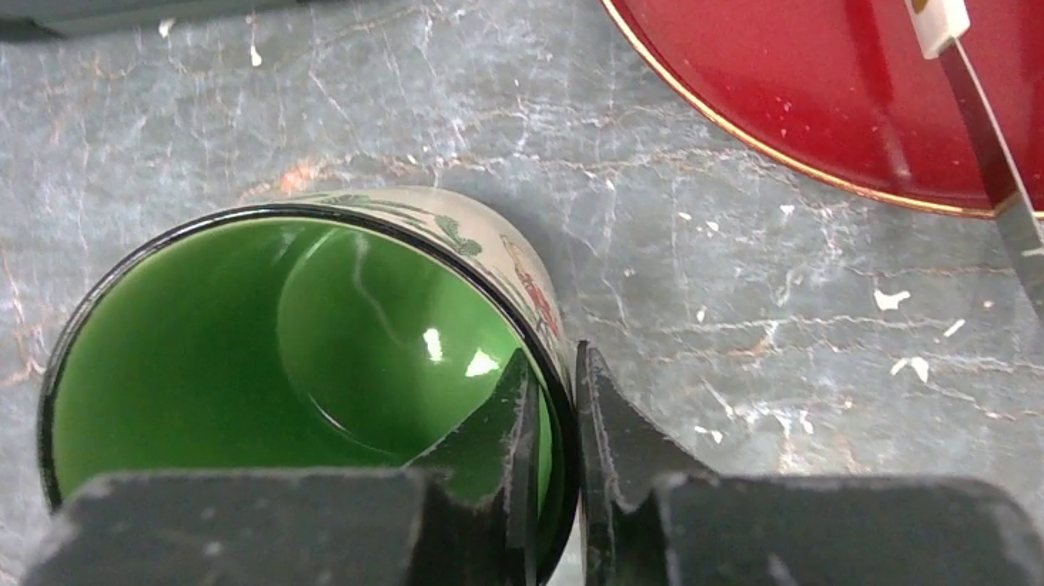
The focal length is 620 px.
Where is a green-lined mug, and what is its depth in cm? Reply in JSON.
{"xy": [304, 331], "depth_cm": 17.1}
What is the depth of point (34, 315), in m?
0.27
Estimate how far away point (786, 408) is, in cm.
21.5
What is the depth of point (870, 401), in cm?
21.0
